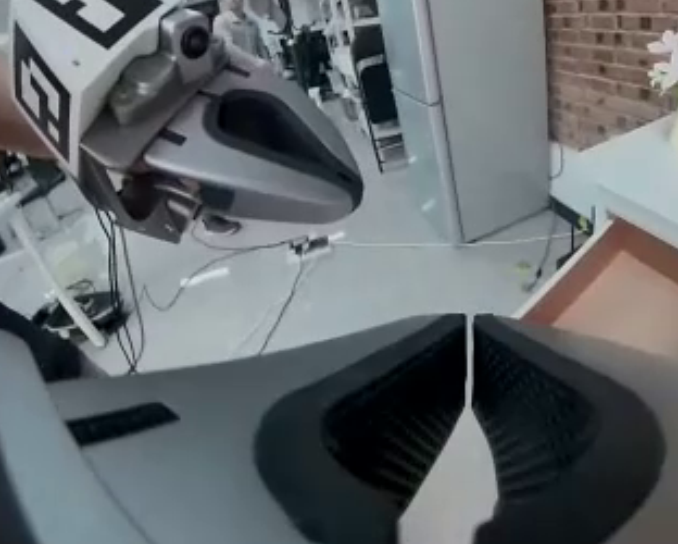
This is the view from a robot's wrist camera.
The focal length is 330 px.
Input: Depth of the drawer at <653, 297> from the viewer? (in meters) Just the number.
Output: 0.43
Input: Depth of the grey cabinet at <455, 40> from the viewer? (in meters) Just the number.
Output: 0.89
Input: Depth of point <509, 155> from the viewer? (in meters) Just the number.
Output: 1.21
